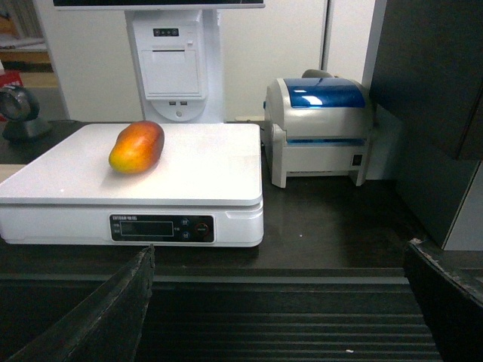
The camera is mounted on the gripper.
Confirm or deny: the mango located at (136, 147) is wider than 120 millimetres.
no
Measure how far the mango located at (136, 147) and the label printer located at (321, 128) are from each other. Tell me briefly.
About 292 millimetres.
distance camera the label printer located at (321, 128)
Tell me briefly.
I'd say 508 millimetres.
